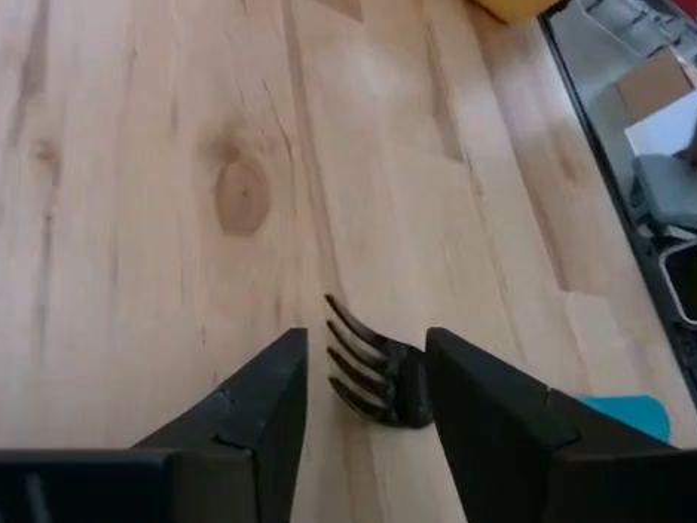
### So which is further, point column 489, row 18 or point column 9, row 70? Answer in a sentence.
That's point column 489, row 18.

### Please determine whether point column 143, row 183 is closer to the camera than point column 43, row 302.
no

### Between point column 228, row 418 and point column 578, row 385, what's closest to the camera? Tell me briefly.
Closer: point column 228, row 418

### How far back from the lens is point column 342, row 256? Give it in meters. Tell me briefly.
About 0.152 metres from the camera.

